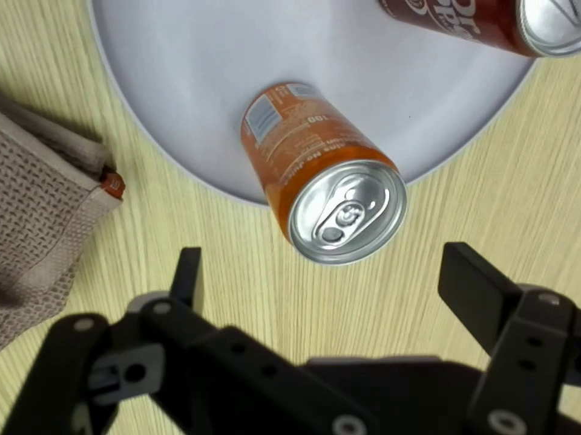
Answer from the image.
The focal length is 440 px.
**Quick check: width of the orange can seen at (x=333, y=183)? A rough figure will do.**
About 2 inches

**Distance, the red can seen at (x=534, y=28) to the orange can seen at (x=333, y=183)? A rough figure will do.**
About 4 inches

